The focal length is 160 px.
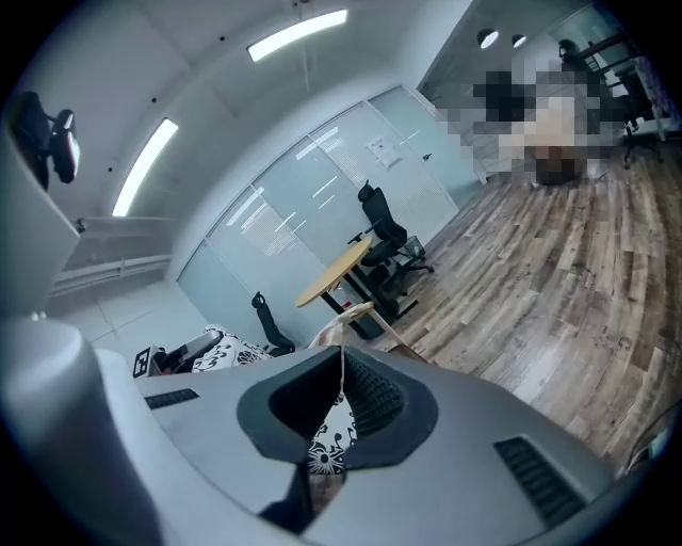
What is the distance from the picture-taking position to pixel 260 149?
1.94 m

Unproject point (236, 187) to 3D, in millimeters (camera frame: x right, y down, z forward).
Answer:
(-1587, -1208, 2008)

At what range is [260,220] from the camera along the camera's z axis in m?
2.12

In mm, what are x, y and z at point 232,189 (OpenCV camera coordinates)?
(-1642, -1181, 2009)

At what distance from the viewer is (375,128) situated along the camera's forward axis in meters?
1.97

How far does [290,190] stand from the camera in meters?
2.08

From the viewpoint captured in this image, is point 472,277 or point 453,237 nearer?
point 472,277

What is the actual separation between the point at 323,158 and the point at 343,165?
30.9 cm

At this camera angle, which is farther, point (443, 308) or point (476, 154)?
point (476, 154)

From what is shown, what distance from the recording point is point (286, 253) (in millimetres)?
2224

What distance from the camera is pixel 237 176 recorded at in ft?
6.50

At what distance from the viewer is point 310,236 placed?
220.2cm

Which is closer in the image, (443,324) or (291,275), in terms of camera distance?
(443,324)

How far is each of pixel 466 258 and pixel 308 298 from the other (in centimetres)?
153.2

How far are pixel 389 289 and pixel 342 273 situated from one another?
109.8 centimetres

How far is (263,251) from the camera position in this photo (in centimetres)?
220.0

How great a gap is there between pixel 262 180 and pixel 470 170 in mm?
3417
